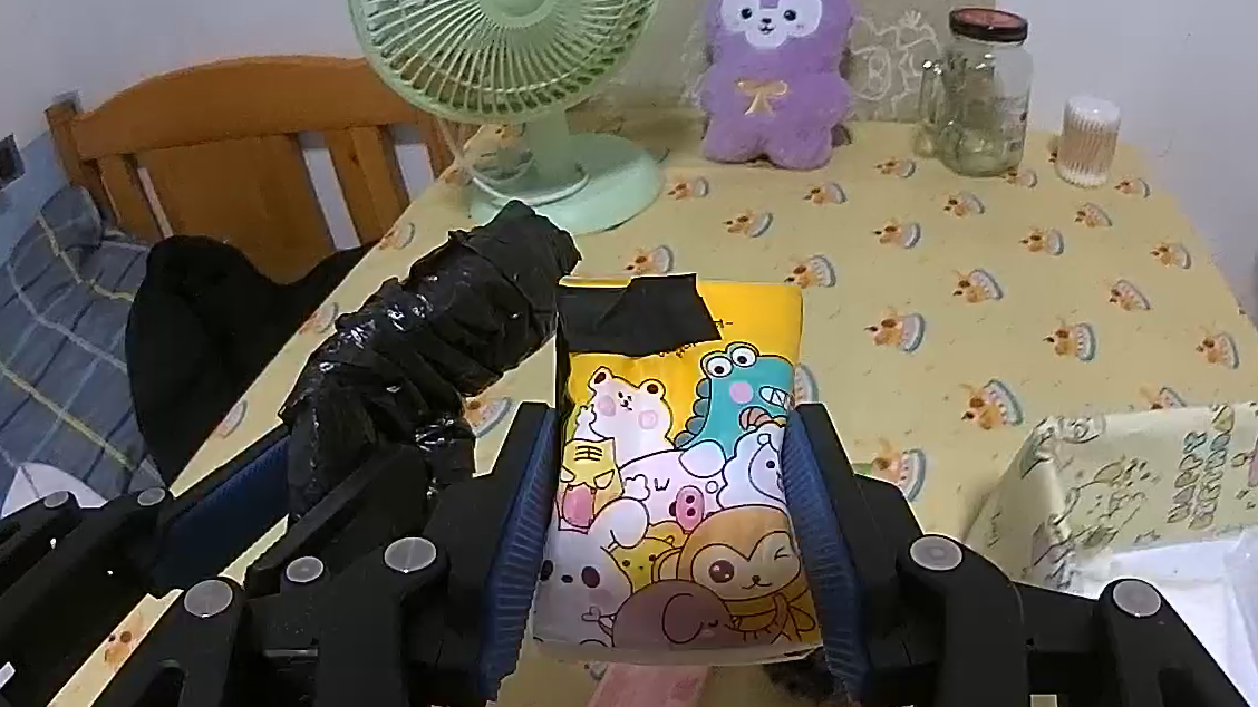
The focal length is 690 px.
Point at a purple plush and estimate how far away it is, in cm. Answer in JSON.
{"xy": [775, 51], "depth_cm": 56.8}
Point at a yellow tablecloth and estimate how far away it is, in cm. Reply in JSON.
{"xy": [989, 287], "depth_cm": 43.7}
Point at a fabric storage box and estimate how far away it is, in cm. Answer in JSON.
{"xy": [1177, 465], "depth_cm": 20.7}
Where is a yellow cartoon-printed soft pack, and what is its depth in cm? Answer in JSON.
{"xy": [676, 465], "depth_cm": 11.0}
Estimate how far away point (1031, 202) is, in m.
0.526
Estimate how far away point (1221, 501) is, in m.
0.213
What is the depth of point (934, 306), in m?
0.429
